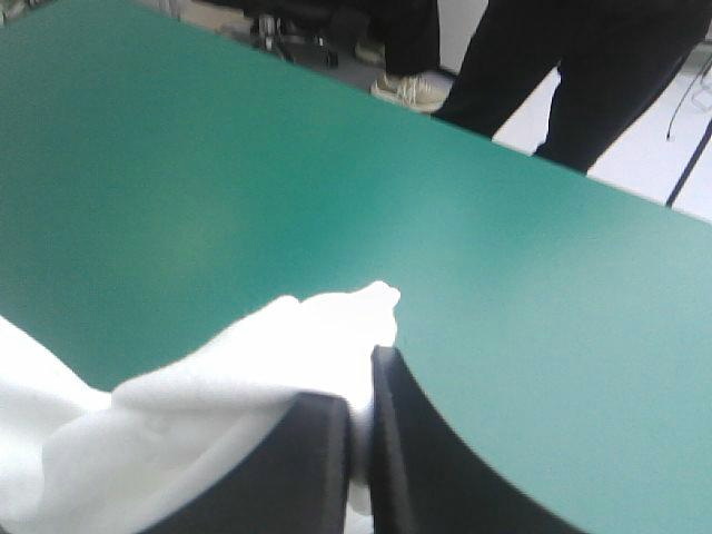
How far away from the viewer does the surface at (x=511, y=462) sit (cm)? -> around 49.3 centimeters
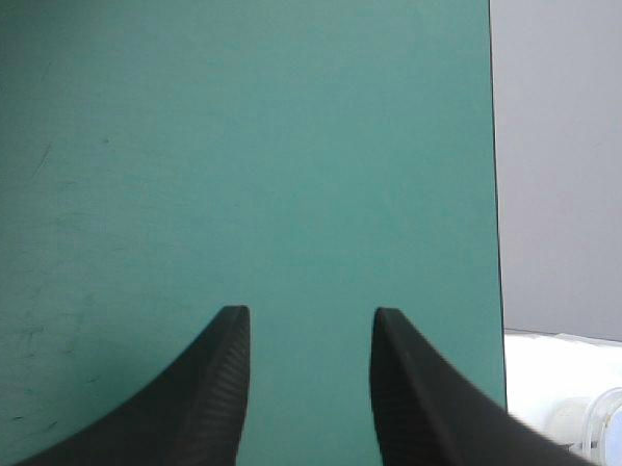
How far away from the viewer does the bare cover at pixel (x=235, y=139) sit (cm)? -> around 39.1 centimeters
